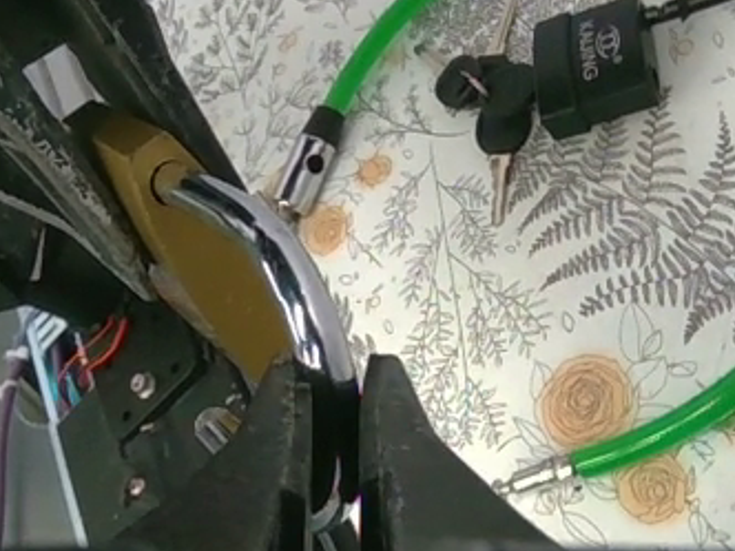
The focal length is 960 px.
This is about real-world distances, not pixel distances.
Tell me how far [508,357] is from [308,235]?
14.2 cm

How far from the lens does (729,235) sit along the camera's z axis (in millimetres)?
369

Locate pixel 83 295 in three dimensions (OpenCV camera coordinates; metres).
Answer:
(-0.159, 0.011, 0.532)

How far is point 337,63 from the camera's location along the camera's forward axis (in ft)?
1.773

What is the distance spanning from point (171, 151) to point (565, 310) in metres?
0.253

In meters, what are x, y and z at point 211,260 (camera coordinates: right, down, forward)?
(-0.030, -0.003, 0.183)

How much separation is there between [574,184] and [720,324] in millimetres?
93

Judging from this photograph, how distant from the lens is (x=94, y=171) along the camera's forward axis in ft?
0.607

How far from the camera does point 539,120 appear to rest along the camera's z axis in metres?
0.442

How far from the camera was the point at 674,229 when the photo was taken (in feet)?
1.258

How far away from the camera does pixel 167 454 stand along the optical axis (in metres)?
0.499

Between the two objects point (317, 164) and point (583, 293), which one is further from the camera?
point (317, 164)

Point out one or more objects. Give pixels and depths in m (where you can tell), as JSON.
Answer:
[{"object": "shackle", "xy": [280, 275]}, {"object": "black padlock", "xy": [594, 65], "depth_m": 0.402}]

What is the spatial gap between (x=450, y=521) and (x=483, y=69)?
15.73 inches

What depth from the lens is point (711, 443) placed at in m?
0.345

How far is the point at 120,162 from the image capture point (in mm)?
176

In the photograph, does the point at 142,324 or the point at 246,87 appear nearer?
the point at 142,324

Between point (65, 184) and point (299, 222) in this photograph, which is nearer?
point (65, 184)
